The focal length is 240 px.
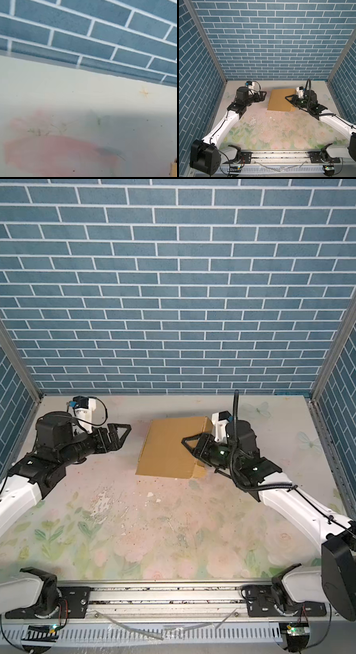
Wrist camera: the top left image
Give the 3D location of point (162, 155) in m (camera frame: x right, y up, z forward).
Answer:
(0.141, -0.120, 0.449)

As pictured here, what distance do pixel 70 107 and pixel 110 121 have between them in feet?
0.243

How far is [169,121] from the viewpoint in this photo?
0.516m

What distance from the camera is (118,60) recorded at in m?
0.576

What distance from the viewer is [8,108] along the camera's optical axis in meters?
0.427

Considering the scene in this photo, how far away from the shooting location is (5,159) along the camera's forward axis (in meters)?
0.371

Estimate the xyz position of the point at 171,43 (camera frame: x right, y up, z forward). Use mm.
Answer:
(188, 96, 553)

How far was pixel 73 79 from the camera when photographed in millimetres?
507

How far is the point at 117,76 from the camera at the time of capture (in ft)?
1.825

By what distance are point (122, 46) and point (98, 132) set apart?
0.197 meters

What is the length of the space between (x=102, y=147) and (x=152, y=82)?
23.1 cm

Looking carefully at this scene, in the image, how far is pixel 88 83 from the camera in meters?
0.513

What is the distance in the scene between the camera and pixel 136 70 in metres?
0.601

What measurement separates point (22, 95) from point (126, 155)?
0.194 meters

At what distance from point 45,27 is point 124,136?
0.748 ft

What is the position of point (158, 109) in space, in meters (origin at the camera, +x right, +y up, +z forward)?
(0.154, -0.043, 0.530)

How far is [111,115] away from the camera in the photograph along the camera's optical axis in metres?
0.478
